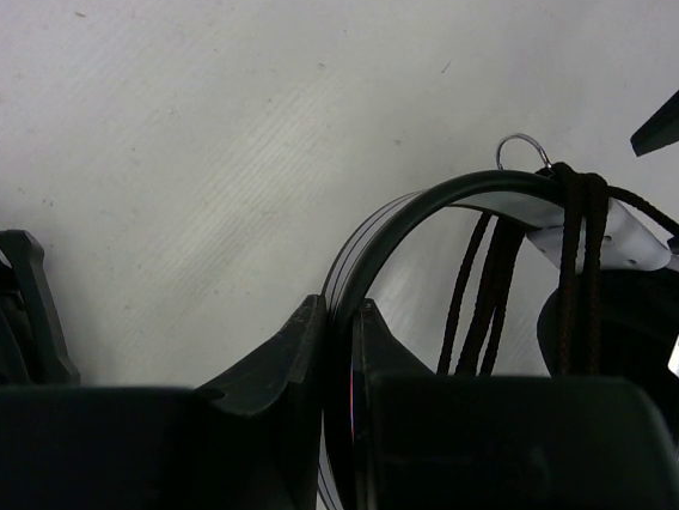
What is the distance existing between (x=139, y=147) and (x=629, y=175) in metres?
0.320

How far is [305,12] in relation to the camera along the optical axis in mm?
274

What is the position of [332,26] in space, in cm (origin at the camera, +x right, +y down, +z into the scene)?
(-0.4, -13.6, 27.7)

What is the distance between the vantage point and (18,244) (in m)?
0.206

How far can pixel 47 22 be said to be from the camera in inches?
9.48

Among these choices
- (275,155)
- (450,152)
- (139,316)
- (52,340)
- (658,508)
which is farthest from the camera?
(450,152)

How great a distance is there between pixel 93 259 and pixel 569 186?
21.9 centimetres

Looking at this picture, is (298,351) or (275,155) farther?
(275,155)

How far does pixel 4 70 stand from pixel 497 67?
0.918 feet

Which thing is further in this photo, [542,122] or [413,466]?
[542,122]

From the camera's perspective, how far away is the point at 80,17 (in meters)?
0.245

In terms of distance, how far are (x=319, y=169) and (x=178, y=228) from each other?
0.083 m

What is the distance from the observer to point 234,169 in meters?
0.257

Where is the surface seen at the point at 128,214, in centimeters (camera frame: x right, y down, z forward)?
(-10.8, -2.1, 24.2)

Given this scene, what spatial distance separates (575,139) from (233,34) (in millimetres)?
232

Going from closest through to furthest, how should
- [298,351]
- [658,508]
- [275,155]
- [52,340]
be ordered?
[658,508] → [298,351] → [52,340] → [275,155]

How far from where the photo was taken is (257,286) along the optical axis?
0.836 feet

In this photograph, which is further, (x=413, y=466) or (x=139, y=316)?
(x=139, y=316)

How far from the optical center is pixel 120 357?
236mm

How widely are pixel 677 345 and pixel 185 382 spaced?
0.219 metres

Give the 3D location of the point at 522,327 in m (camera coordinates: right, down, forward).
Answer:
(0.117, 0.046, 0.292)

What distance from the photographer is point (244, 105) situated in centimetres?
26.1

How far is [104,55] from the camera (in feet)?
0.807
